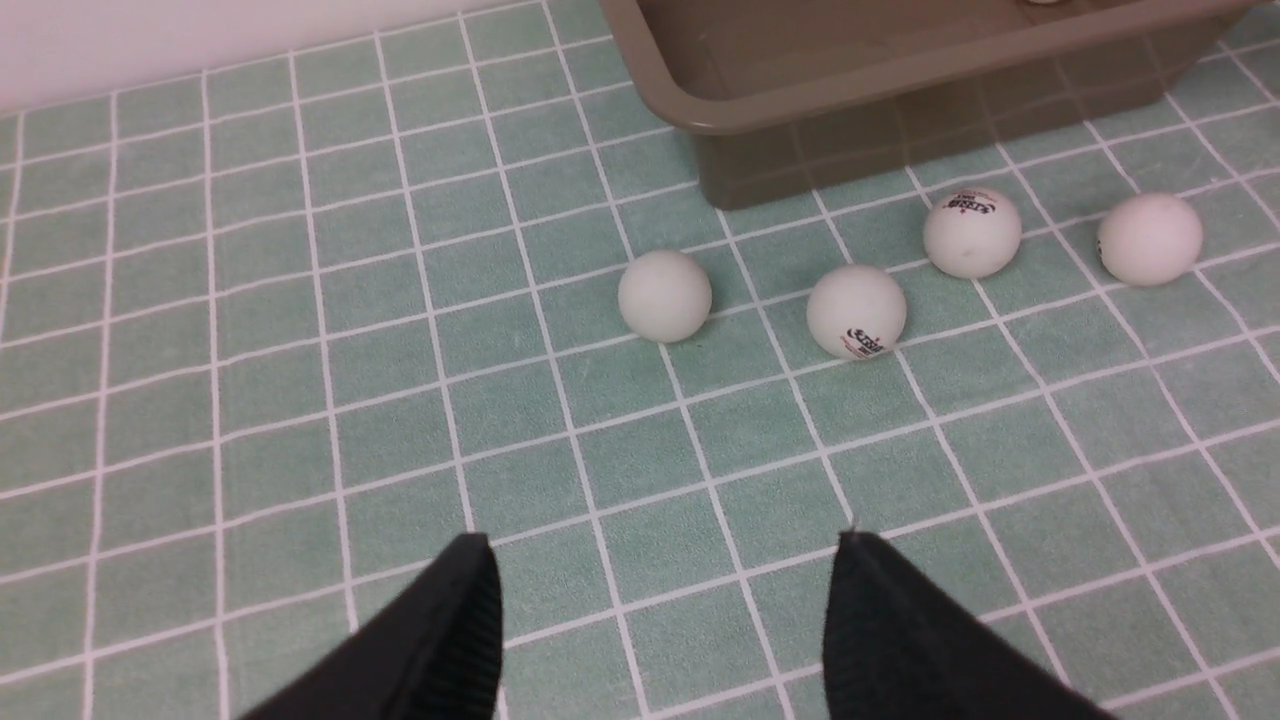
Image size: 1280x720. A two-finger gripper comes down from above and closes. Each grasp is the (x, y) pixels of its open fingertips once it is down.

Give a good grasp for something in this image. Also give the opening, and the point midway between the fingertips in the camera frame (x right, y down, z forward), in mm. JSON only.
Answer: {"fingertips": [[581, 305], [753, 318]], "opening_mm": 75, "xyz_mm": [10, -26, 395]}

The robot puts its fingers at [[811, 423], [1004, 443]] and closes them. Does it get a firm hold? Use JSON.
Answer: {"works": false, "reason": "misses"}

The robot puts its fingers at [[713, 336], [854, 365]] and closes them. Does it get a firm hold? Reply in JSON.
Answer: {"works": false, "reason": "finger_hits_object"}

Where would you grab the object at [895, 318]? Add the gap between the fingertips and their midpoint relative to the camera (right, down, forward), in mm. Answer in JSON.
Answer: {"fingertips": [[780, 316], [920, 351]], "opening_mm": 60, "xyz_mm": [87, -16, 385]}

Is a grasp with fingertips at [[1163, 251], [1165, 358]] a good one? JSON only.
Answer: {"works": false, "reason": "finger_hits_object"}

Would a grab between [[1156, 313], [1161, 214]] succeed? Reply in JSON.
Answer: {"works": true}

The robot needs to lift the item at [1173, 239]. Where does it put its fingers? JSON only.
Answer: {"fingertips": [[1055, 242], [1220, 266]]}

